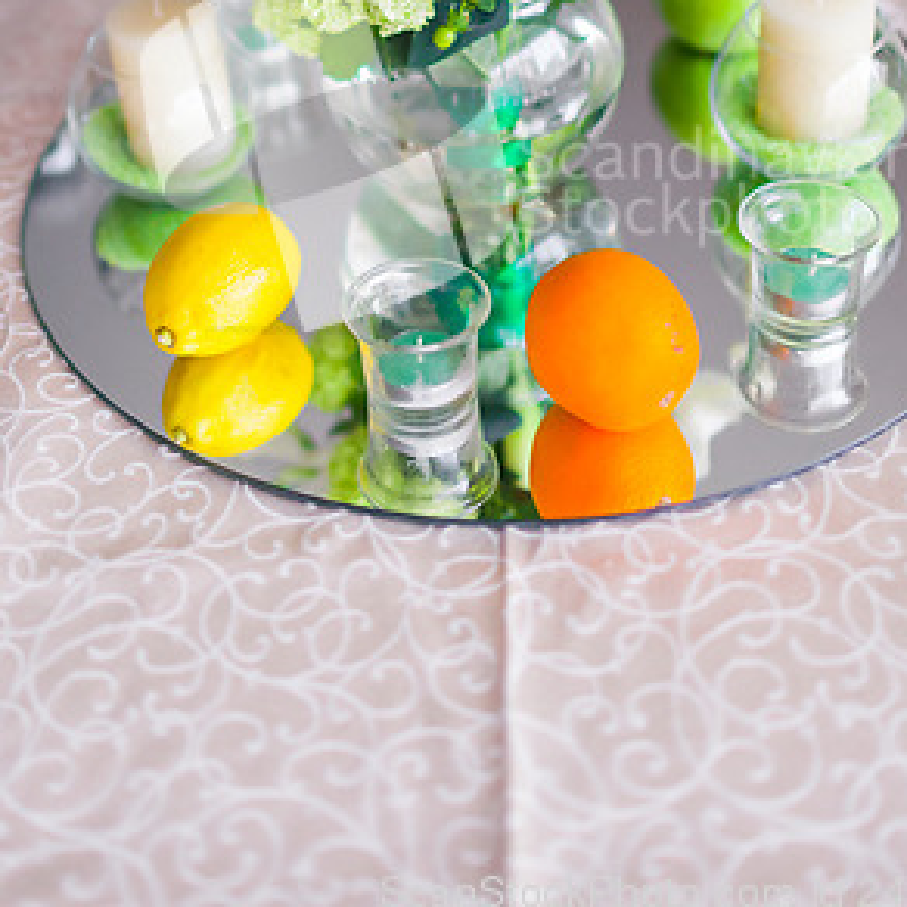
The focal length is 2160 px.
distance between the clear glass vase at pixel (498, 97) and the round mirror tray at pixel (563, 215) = 7.3 cm
